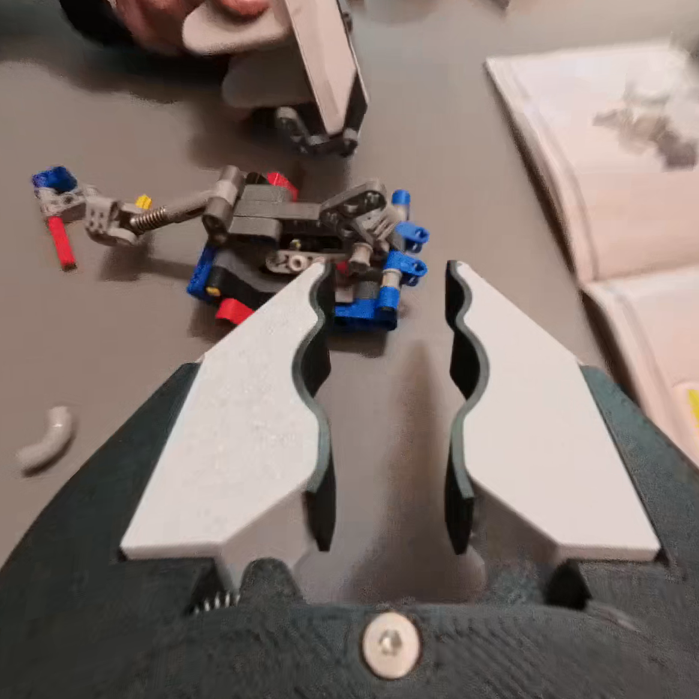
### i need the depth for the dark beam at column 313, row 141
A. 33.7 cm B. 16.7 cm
B

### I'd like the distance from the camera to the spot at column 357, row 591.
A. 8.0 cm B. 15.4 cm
B

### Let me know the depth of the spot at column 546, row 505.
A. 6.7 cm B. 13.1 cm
A

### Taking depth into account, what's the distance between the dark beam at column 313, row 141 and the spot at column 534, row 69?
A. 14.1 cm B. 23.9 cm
A

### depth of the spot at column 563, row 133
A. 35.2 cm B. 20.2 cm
B

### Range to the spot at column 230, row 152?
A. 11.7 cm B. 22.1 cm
B

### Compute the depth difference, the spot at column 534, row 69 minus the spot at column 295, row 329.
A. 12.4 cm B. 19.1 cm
A

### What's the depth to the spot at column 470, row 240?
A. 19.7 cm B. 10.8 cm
A

